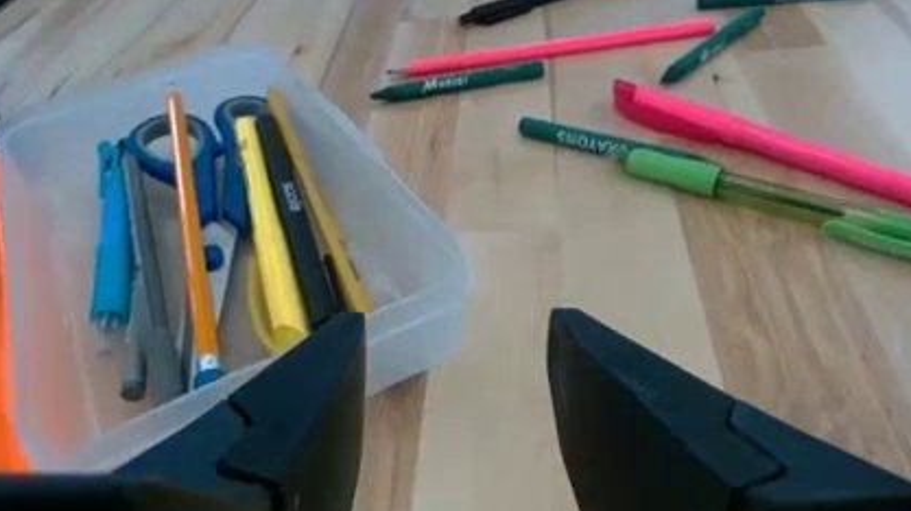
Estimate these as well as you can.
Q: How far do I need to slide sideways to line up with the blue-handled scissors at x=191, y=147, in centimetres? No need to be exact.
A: My estimate is 10cm to the left.
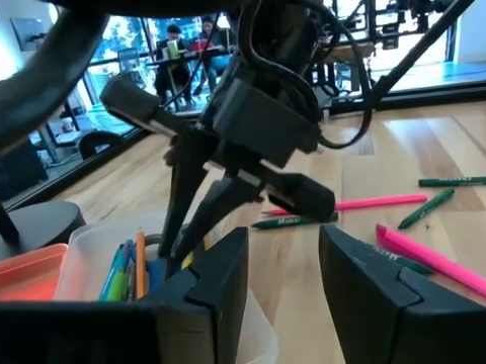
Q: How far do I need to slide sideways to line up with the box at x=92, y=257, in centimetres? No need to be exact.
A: My estimate is 17cm to the left.
